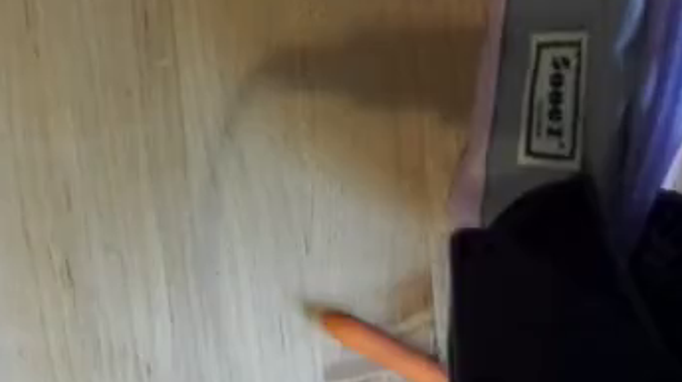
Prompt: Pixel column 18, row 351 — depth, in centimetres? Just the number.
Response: 31.7

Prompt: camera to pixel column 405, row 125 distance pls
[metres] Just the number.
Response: 0.272

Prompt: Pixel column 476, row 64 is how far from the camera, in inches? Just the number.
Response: 10.4

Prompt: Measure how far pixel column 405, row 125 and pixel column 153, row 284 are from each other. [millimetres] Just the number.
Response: 120

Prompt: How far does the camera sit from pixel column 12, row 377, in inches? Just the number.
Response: 12.6

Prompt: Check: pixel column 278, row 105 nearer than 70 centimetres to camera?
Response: Yep

